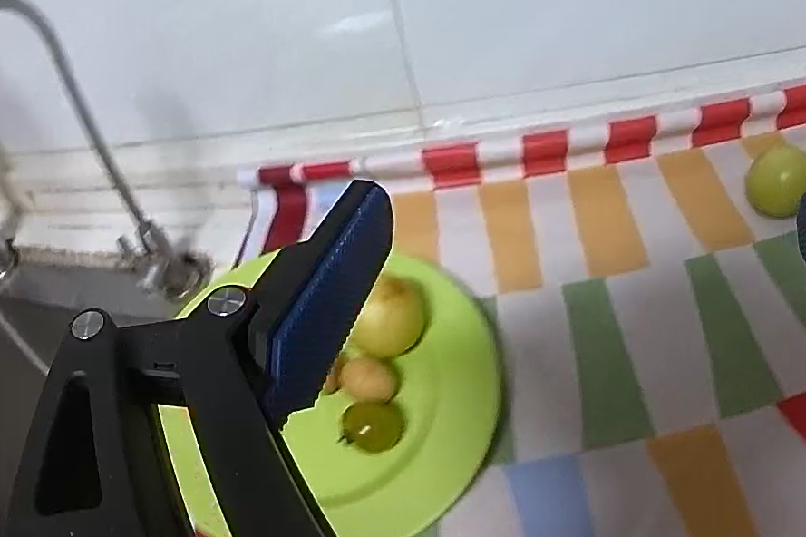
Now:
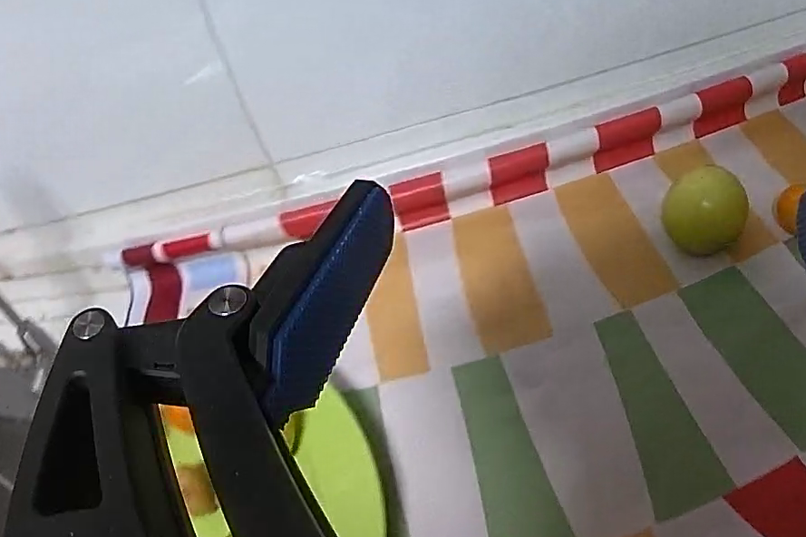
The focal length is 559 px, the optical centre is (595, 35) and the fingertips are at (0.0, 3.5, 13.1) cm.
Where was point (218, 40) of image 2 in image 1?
out of view
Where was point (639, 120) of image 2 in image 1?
[733, 106]
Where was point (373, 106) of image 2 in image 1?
[515, 69]
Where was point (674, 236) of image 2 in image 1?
[753, 200]
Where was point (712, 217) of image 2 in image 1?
[788, 188]
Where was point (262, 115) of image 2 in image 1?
[418, 64]
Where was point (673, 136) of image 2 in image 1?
[758, 125]
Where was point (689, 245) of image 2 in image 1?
[766, 208]
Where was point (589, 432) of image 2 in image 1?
[672, 344]
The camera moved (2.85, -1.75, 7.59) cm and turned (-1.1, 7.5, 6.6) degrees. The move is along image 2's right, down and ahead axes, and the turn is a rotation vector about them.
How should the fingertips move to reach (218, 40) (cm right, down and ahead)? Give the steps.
In image 1: out of view, so can't triangulate
Estimated depth ≈ 26.1 cm
Right of the camera ≈ -21.0 cm
Down from the camera ≈ 0.3 cm
From the fingertips = (right, down, depth) − fingertips = (-21.0, 0.3, 26.1) − (0.0, 3.5, 13.1) = (-21.0, -3.2, 13.0) cm
Between the fingers? no
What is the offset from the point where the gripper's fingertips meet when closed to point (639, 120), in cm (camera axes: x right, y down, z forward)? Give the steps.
In image 1: (733, 106)
Lens distortion: small
With the camera's turn undone = (733, 106) rotated by (1.1, -7.5, -6.6) degrees = (664, 82)
Shift in y = 82 − 120 = -38 px
Pixels from centre = 82 − 35 = 47 px
Depth = (focal length × move down − pixels from centre × move ahead) / shift = (559 × (-1.75) − 47 × 7.59) / (-38) = (-978.25 − 356.73) / (-38) = -1334.98 / (-38) = 35.1 cm
Right of the camera = (x − centre x) × depth / focal length = (639 − 595) × 35.1 / 559 = 2.8 cm
Down from the camera = (y − centre y) × depth / focal length = (120 − 35) × 35.1 / 559 = 5.3 cm
From the fingertips = (right, down, depth) − fingertips = (2.8, 5.3, 35.1) − (0.0, 3.5, 13.1) = (2.8, 1.8, 22.0) cm
Between the fingers? no
